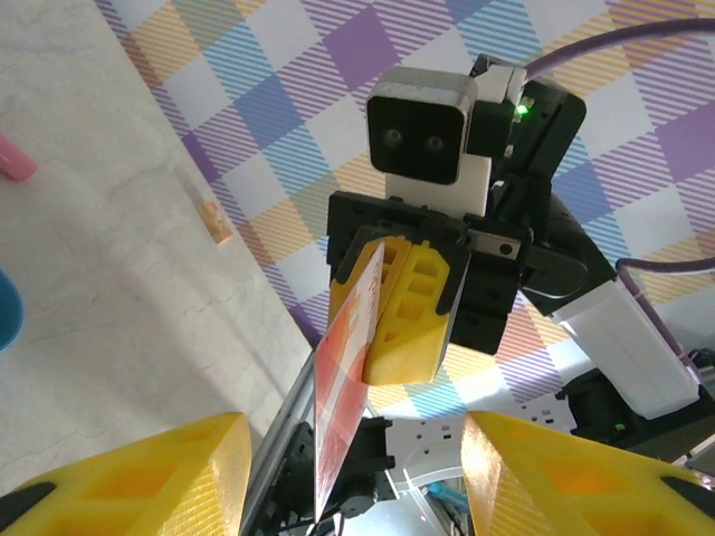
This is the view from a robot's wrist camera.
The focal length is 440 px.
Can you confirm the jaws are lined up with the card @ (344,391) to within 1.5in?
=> Yep
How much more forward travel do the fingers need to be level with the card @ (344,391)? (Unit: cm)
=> 3.9cm
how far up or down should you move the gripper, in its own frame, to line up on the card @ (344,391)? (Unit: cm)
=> 2.3cm down
